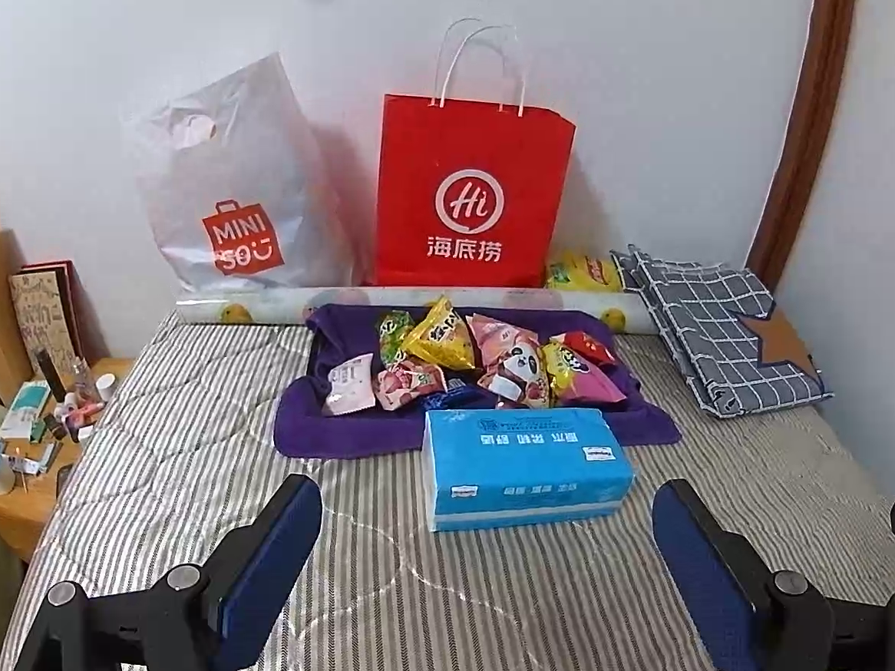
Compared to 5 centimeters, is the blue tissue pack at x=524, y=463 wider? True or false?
True.
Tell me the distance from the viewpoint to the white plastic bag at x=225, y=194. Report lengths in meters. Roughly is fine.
Around 0.46 meters.
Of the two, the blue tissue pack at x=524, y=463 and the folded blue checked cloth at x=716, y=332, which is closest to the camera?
The blue tissue pack.
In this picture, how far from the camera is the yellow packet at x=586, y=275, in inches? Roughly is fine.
Around 28 inches.
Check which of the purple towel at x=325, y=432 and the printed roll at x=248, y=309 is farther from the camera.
The printed roll.
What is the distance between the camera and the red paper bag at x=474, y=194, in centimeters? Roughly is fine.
Around 56 centimeters.
